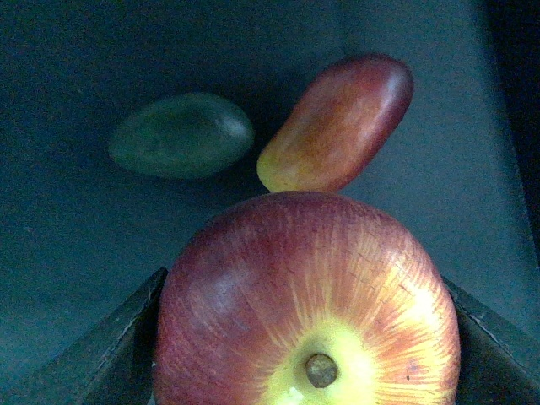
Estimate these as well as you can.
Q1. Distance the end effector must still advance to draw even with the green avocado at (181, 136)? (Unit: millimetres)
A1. 132

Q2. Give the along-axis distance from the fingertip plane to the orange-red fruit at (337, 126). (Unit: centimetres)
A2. 12.8

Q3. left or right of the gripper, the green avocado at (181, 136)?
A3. left

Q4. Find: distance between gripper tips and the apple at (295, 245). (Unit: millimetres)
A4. 38

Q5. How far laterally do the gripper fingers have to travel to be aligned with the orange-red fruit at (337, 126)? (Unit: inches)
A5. 1.3 to the right

